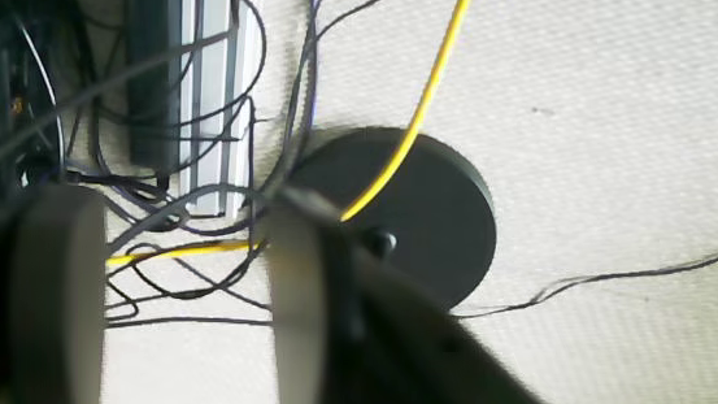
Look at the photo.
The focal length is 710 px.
What's the range from the camera to the spot at pixel (x=510, y=208)?
=> 0.699 m, roughly.
Can you tell how far the spot at pixel (x=500, y=285) is from the camera?
=> Roughly 0.741 m from the viewpoint.
Need the closer of the spot at pixel (x=256, y=347) and the spot at pixel (x=111, y=72) to the camera.
=> It looks like the spot at pixel (x=111, y=72) is nearer.
depth from camera for the spot at pixel (x=466, y=147)
=> Roughly 0.670 m from the viewpoint.
Distance of the spot at pixel (x=153, y=99) from the lens?
=> About 0.606 m.
Camera-to-spot at pixel (x=188, y=202) range?
=> It's 0.663 m away.
Measure the straight-line distance from the spot at pixel (x=111, y=72) to the spot at pixel (x=153, y=99).
=> My estimate is 0.061 m.
Can you measure the spot at pixel (x=466, y=147) to the spot at pixel (x=256, y=347)?
=> They're about 0.328 m apart.
